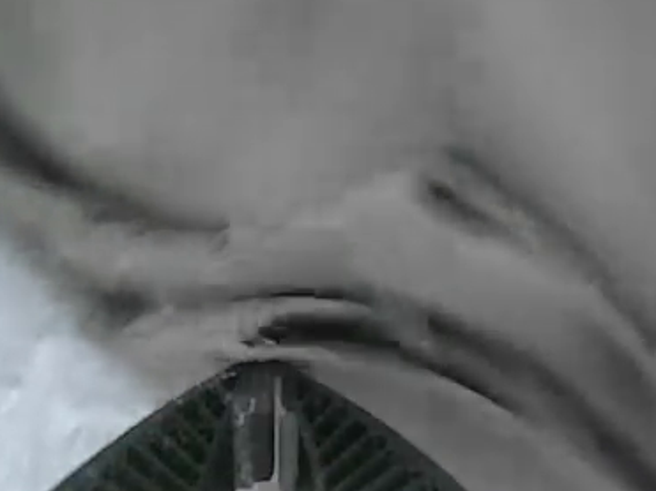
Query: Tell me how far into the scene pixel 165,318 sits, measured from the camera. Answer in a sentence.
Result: Pixel 165,318 sits about 5.8 inches away.
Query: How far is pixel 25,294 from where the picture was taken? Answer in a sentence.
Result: Pixel 25,294 sits about 6.0 inches away.
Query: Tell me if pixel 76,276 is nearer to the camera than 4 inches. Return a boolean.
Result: false
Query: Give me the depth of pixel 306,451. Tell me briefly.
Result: 4.3 inches or so.
